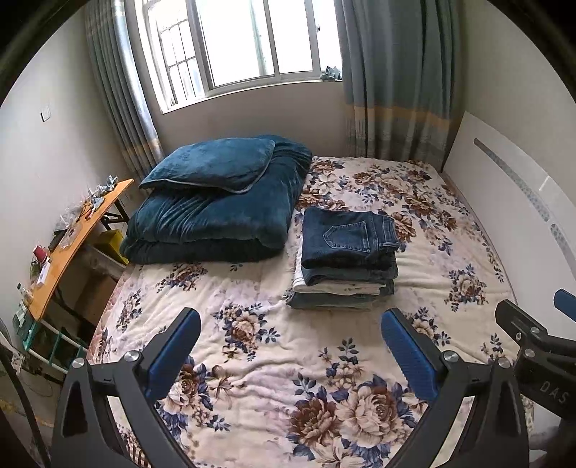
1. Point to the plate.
I don't see any plate in this image.
2. distance from camera to the floral bedspread @ 273,364, in mm?
548 mm.
3. Could you tell me how far apart the folded dark teal quilt @ 215,219 and the spot at 344,142 really are, in mm?
1081 mm.
